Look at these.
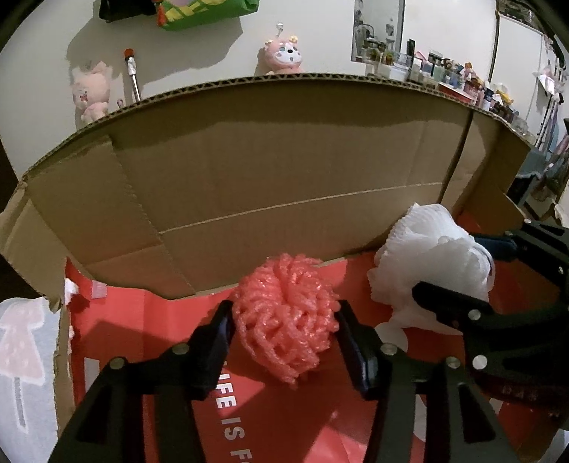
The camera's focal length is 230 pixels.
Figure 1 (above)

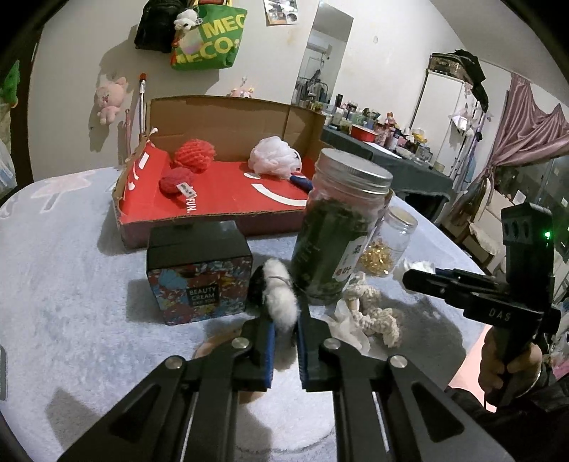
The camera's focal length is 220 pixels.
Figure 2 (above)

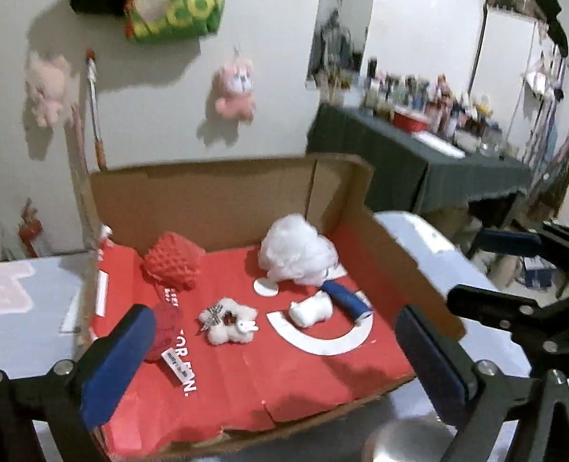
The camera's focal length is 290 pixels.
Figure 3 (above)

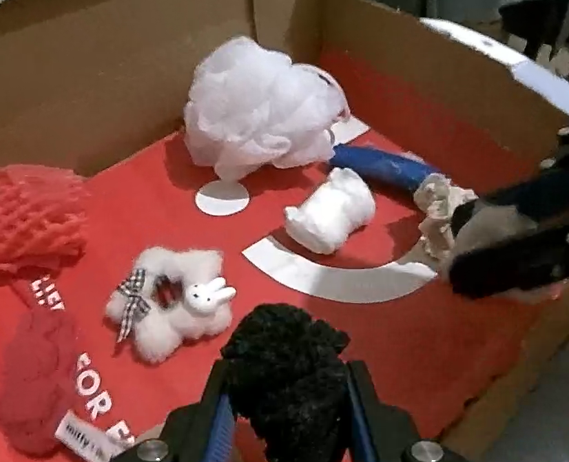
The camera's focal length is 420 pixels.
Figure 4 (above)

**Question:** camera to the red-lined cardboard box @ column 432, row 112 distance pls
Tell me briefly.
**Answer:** Estimated at 0.269 m.

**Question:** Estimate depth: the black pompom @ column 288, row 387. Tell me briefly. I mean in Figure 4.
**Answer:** Roughly 0.096 m.

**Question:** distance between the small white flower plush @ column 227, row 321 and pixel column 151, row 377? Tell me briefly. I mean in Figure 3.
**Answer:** roughly 0.101 m

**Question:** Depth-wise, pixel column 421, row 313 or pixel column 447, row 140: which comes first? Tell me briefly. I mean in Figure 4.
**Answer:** Going with pixel column 421, row 313.

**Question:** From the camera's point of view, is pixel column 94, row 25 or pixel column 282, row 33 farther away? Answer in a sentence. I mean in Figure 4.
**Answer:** Pixel column 282, row 33 is deeper.

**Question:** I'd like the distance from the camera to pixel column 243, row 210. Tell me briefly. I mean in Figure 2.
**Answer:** 0.277 m, roughly.

